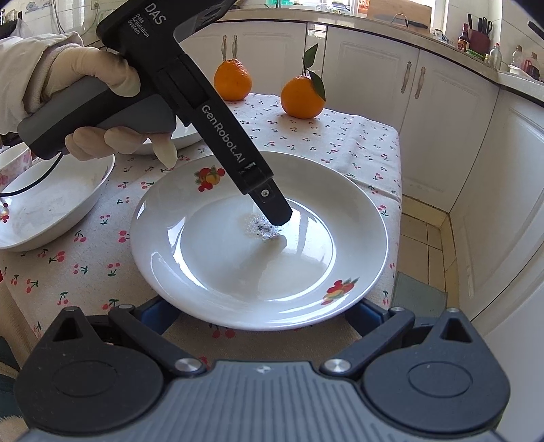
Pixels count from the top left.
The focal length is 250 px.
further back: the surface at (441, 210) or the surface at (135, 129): The surface at (441, 210)
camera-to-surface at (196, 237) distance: 175 mm
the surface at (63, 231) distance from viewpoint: 172 mm
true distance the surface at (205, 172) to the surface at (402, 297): 855 mm
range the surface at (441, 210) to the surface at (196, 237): 1265 mm
